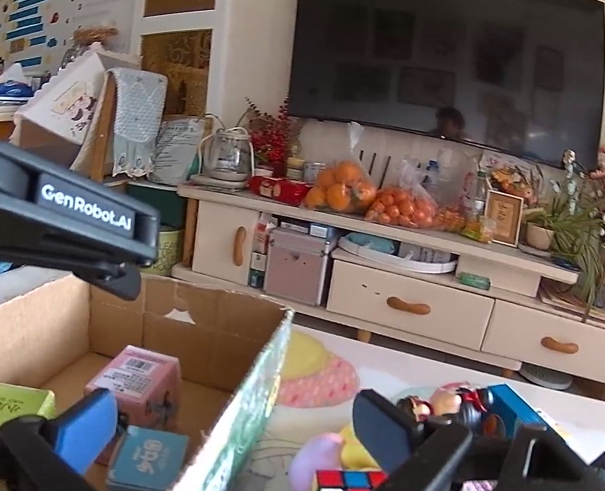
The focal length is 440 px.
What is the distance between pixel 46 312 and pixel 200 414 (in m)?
0.159

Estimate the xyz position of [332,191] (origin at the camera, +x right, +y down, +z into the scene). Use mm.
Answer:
(89, -157, 1283)

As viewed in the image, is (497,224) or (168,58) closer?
(497,224)

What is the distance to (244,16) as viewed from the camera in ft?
5.079

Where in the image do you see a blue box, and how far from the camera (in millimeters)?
(516, 407), 329 millimeters

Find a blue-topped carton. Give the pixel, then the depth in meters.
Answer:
(151,460), 0.178 meters

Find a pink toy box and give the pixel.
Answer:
(133, 381)

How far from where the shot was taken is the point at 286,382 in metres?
0.413

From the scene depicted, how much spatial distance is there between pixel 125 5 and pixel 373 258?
157.0cm

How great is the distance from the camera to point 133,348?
0.962ft

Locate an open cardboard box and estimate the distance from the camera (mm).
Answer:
[174,304], 367 mm

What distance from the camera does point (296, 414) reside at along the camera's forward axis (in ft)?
1.201

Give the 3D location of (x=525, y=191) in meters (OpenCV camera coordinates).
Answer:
(0.745, -0.193, 1.320)

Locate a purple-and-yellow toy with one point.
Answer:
(319,460)

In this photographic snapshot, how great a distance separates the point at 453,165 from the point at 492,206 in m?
0.197

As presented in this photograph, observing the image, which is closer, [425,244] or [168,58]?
[425,244]

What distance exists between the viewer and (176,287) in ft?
1.193

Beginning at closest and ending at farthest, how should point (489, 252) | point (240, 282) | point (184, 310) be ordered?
point (184, 310) < point (489, 252) < point (240, 282)

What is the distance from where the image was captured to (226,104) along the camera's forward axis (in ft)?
5.396

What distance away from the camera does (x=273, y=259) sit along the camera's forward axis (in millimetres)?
1374

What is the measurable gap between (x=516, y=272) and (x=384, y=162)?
0.558 m

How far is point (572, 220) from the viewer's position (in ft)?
4.027
